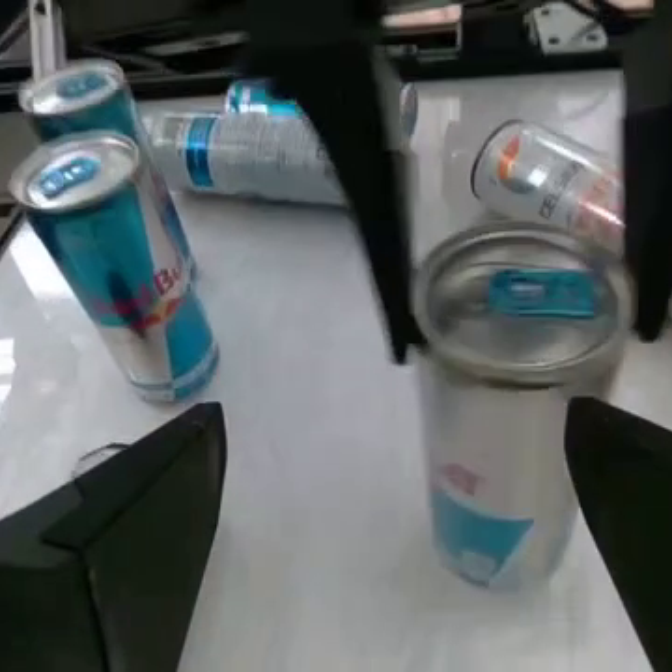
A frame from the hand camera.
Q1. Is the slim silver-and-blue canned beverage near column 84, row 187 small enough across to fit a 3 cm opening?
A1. no

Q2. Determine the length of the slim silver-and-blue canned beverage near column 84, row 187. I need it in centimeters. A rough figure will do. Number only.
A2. 14

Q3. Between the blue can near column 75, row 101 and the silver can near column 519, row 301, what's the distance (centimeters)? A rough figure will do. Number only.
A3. 24

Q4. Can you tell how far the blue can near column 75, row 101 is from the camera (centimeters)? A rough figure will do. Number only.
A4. 29

